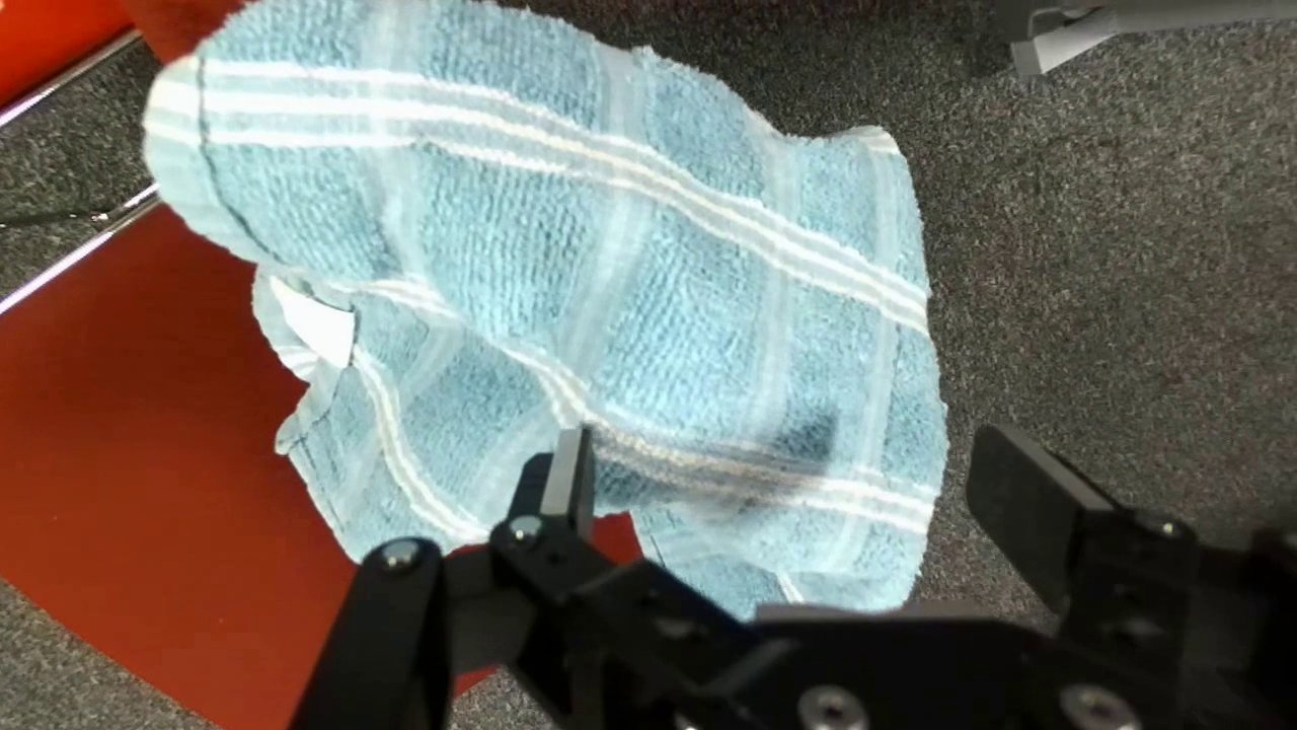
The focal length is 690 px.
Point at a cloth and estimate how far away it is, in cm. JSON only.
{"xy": [566, 222], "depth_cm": 14.0}
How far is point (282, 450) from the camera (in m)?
0.25
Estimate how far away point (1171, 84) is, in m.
0.98
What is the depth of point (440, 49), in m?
0.13
